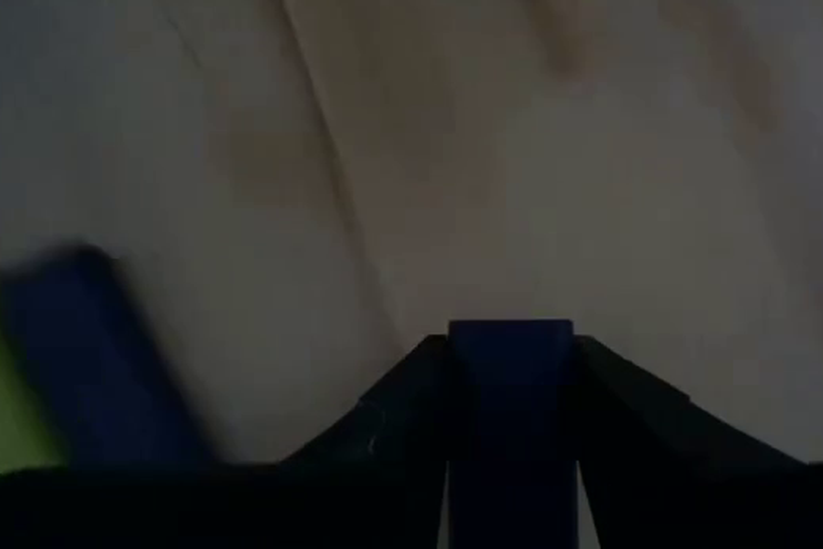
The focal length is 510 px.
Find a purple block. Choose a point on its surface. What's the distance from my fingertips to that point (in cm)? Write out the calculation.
Where the fingertips would meet: at (509, 356), depth ≈ 10.9 cm
Purple block: at (513, 393), depth ≈ 9.0 cm
Forward = object depth - fingertip depth = 9.0 - 10.9 = -1.9 cm
Right of the fingertips ≈ -0.1 cm
Down from the fingertips ≈ 0.3 cm
Distance = √(forward² + right² + down²) = √((-1.9)² + (-0.1)² + 0.3²) = 1.9 cm
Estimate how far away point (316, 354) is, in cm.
14.2
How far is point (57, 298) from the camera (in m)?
0.130
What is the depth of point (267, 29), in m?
0.160
